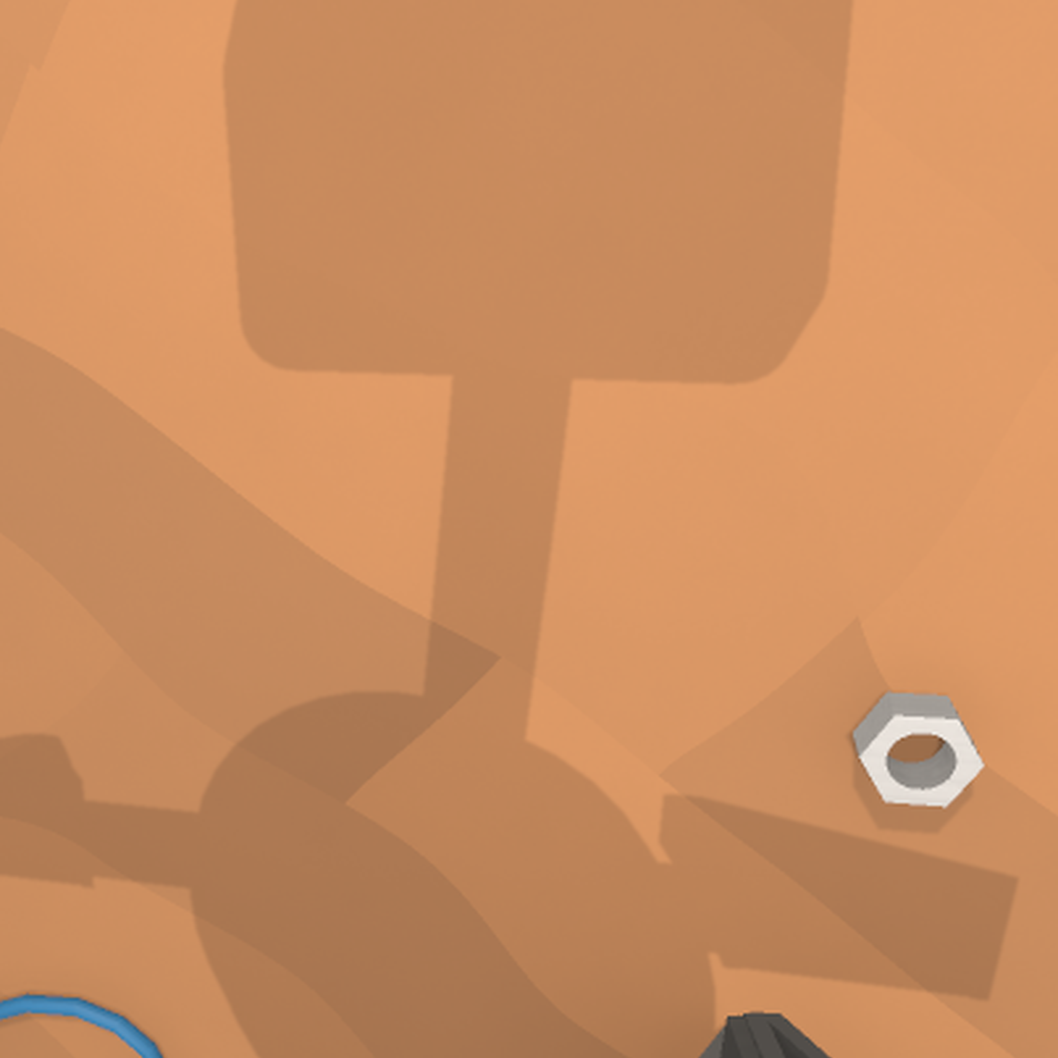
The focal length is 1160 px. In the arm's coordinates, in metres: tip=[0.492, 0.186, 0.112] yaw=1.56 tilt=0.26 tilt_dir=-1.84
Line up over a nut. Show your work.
Nut: pixel (928, 773)
Going straight down, the gripper lands at: (404, 744)
Error right in the picture: about 0.072 m
Error up in the picture: about 0.007 m (measured in the arm's xy plane; from this camera angle, the point appears below the landing spot)
Picture right, in the arm's axes = (cos(yaw), sin(yaw)) = (cos(1.56), sin(1.56)) = (0.011, 1.000)
Picture up, in the arm's axes = (-sin(yaw), cos(yaw)) = (-1.000, 0.011)
Move = error right * picture right + error up * picture up = 0.072 * (0.011, 1.000) + 0.007 * (-1.000, 0.011) = (-0.006, 0.072) m
Goal = tip + move = (0.492, 0.186) + (-0.006, 0.072) = (0.486, 0.258) m
Distance to move = sqrt((-0.006)^2 + 0.072^2) = 0.072 m
Already lined up (within 0.02 m)? 0.072 >= 0.02, so no
